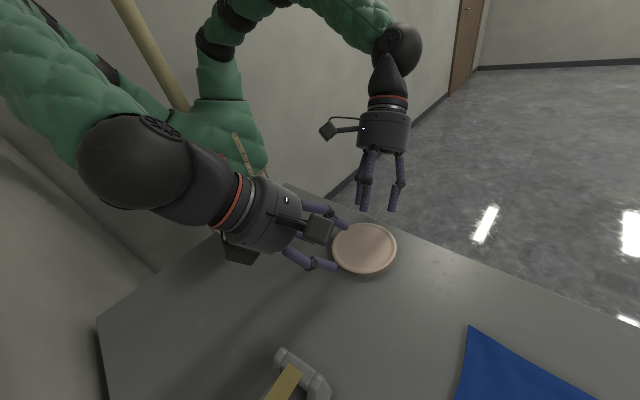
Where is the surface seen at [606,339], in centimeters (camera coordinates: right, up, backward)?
(30.3, -14.8, -24.2)

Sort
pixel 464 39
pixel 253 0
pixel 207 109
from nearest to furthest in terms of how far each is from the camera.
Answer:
pixel 253 0 → pixel 207 109 → pixel 464 39

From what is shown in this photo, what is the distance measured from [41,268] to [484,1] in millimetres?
4932

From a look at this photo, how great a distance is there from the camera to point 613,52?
3024 millimetres

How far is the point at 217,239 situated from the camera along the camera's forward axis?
49.3 cm

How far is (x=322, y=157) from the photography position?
1.818 metres

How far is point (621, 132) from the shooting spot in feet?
6.474

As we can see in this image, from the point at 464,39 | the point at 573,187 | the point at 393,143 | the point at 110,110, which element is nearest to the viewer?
the point at 110,110

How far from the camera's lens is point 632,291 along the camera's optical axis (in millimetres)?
1071

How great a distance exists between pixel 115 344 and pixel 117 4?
817mm

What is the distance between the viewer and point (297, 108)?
1.496m

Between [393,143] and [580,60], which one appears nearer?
[393,143]

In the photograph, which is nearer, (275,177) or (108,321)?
(108,321)

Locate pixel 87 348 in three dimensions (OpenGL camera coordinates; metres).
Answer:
(-0.359, -0.230, -0.354)

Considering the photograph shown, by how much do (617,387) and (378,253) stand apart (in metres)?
0.257

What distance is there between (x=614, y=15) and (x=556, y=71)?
0.687m

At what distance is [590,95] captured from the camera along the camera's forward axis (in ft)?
8.457

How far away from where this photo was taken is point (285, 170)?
62.32 inches

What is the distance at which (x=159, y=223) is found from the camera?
1111mm

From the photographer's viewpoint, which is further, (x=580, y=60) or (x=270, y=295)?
(x=580, y=60)

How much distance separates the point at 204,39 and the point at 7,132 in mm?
684

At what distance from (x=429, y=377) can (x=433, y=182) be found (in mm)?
1944

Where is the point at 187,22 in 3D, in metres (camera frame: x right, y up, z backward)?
(-0.552, 0.740, -0.955)
